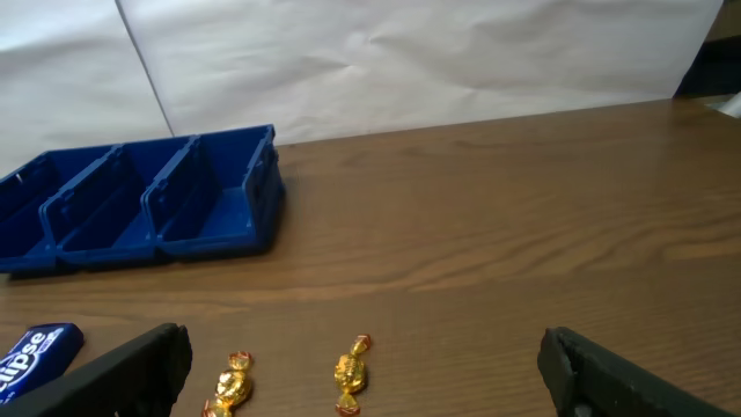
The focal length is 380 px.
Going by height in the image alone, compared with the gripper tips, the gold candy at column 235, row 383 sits lower.
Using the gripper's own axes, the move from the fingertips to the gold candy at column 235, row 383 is 93 mm to the left, 153 mm down and 97 mm forward.
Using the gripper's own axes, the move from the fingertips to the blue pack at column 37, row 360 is 243 mm to the left, 151 mm down and 112 mm forward.
